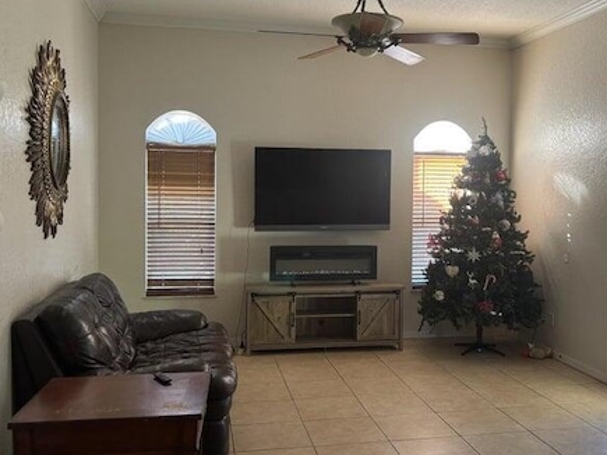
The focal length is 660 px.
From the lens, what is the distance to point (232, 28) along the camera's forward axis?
6257mm

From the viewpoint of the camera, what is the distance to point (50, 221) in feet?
13.5

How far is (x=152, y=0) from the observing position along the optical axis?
5629mm

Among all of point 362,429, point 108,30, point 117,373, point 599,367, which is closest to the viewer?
point 117,373

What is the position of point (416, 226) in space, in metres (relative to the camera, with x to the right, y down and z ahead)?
(1.17, -0.01, 6.73)

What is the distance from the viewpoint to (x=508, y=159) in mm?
6777

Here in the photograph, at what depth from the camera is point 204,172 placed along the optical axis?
20.9 feet

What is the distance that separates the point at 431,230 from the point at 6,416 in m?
4.51

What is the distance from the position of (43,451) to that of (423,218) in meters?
4.84

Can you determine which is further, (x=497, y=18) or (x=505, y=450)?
(x=497, y=18)

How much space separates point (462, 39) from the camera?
14.9 feet

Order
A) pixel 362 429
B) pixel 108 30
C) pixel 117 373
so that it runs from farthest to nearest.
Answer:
pixel 108 30, pixel 362 429, pixel 117 373

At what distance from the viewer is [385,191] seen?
6455 mm

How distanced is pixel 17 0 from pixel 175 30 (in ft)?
9.70

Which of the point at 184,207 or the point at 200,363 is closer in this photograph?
the point at 200,363

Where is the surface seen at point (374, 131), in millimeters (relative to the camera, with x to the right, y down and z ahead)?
(716, -960, 6551)

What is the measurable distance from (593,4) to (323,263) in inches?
129

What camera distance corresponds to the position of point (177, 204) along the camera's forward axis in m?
6.38

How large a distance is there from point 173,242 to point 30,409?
12.4 ft

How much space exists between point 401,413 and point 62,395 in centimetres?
241

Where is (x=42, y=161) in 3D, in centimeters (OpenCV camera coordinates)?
(-146, -38, 385)

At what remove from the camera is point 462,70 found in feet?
21.8

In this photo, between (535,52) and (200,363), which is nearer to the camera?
(200,363)
